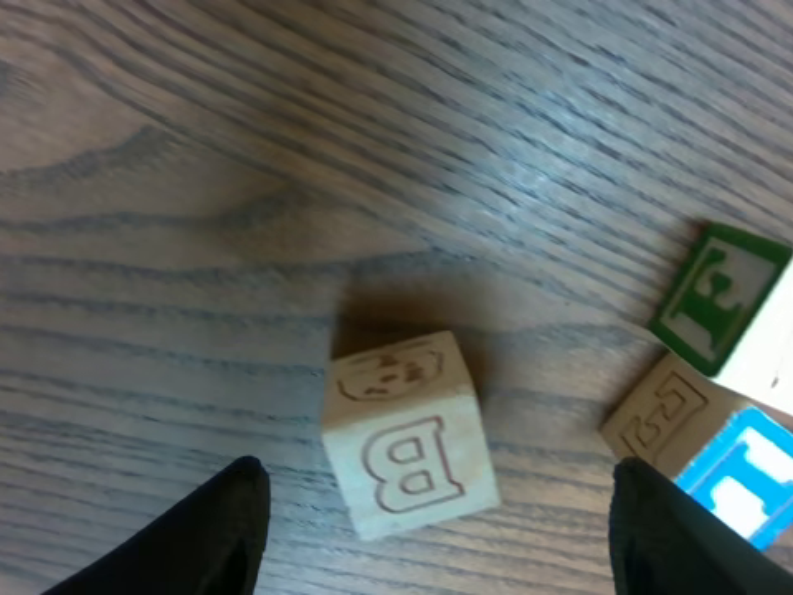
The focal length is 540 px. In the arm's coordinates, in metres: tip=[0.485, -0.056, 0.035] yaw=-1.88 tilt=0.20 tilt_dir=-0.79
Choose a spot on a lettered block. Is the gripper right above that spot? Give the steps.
Lettered block: pixel (405, 445)
Where the gripper would land: (422, 460)
Error right in the picture ≈ -0.003 m
Error up in the picture ≈ 0.003 m
Picture right, in the arm's axes = (cos(yaw), sin(yaw)) = (cos(-1.88), sin(-1.88)) = (-0.304, -0.953)
Picture up, in the arm's axes = (-sin(yaw), cos(yaw)) = (0.953, -0.304)
Move = error right × picture right + error up × picture up = -0.003 × (-0.304, -0.953) + 0.003 × (0.953, -0.304) = (0.004, 0.002) m
Goal = tip + move = (0.485, -0.056) + (0.004, 0.002) = (0.489, -0.054) m
Distance to move = √(0.004² + 0.002²) = 0.004 m
Lined up (within 0.02 m)? 0.004 < 0.02, so yes
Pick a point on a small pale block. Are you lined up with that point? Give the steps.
Small pale block: pixel (684, 423)
Where the gripper would land: (422, 460)
Error right in the picture ≈ 0.057 m
Error up in the picture ≈ 0.001 m
Picture right, in the arm's axes = (cos(yaw), sin(yaw)) = (cos(-1.88), sin(-1.88)) = (-0.304, -0.953)
Picture up, in the arm's axes = (-sin(yaw), cos(yaw)) = (0.953, -0.304)
Move = error right × picture right + error up × picture up = 0.057 × (-0.304, -0.953) + 0.001 × (0.953, -0.304) = (-0.016, -0.055) m
Goal = tip + move = (0.485, -0.056) + (-0.016, -0.055) = (0.469, -0.111) m
Distance to move = √((-0.016)² + (-0.055)²) = 0.057 m
Lined up (within 0.02 m)? 0.057 ≥ 0.02, so no
